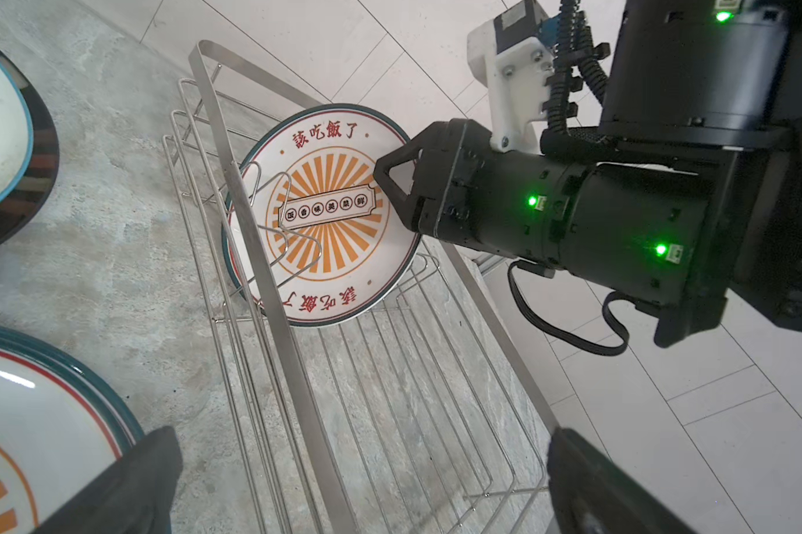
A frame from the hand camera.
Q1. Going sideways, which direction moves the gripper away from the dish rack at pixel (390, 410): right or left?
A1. left

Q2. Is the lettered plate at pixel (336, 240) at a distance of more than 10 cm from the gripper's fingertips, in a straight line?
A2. yes

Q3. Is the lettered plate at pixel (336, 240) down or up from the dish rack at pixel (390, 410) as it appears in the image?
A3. up

